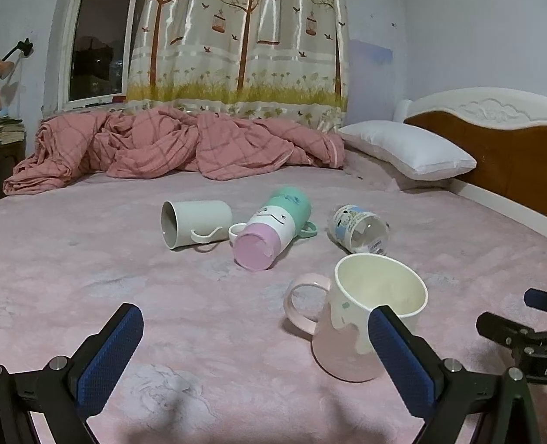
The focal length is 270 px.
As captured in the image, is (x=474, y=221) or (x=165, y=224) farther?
(x=474, y=221)

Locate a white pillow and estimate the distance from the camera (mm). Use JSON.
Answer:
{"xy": [407, 147], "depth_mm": 924}

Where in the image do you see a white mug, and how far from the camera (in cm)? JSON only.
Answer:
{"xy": [196, 223], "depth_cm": 42.4}

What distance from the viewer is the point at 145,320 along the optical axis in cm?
25.1

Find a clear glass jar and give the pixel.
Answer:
(359,230)

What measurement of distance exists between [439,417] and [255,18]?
64.09 inches

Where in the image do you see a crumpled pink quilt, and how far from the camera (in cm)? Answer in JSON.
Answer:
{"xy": [177, 147], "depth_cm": 100.5}

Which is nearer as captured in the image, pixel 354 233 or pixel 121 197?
pixel 354 233

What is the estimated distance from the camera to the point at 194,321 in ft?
0.864

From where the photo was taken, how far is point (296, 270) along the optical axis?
1.295 ft

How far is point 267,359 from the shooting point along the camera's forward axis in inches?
8.68

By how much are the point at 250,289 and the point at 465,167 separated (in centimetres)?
110.7

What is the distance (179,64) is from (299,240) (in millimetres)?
1159

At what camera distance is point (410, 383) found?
67mm

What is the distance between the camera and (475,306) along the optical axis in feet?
0.942

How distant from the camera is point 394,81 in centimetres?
143.9

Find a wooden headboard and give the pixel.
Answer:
(516, 160)

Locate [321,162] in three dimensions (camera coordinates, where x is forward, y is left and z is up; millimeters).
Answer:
(1304, -244, 296)

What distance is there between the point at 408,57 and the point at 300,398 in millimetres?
1917

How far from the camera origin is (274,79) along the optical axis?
1267 mm

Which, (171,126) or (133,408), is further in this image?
(171,126)

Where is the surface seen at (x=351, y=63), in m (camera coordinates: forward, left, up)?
(1.357, -0.484, 0.948)
